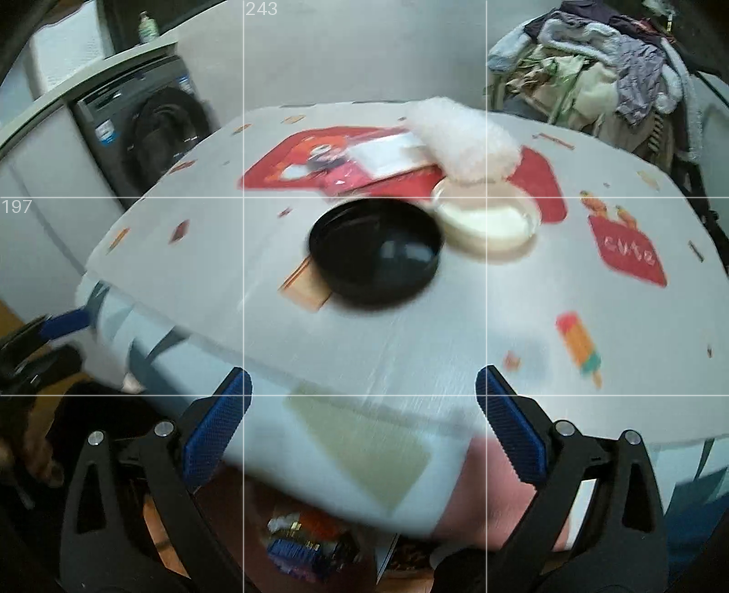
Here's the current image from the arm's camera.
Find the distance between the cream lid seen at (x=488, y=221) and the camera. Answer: 212mm
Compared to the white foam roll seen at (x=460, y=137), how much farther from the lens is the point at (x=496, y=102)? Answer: 566mm
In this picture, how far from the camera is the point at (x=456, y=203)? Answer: 224mm
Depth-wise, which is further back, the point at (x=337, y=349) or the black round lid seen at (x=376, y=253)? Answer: The black round lid seen at (x=376, y=253)
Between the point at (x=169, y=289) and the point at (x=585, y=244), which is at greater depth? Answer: The point at (x=169, y=289)
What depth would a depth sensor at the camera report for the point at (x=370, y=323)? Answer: 171mm
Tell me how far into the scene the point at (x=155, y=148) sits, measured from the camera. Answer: 792mm
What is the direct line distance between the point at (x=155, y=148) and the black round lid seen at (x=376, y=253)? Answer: 1185mm
